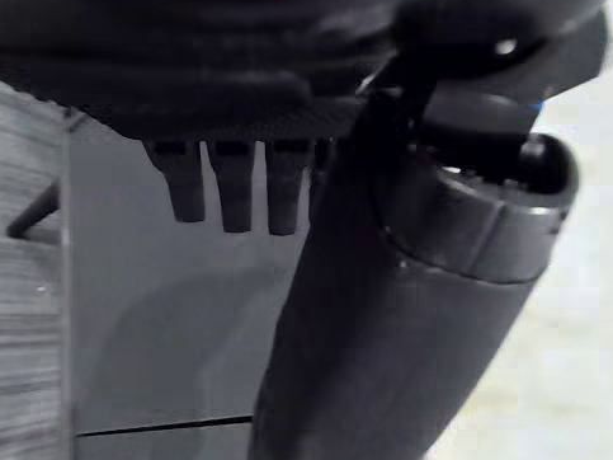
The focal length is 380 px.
The range from the camera to the spot at 339,90 is 5.7 centimetres.
The range from the camera to the spot at 316,456 is 6.7 centimetres.
The range from the camera to the spot at 81,132 is 46.9 centimetres.
The range from the camera to the spot at 557,214 is 5.1 centimetres.
The range from the camera to the spot at 479,372 is 6.2 centimetres.
The range from the camera to the spot at 17,272 is 61.8 centimetres.
The range from the camera to the spot at 97,437 is 32.7 centimetres.
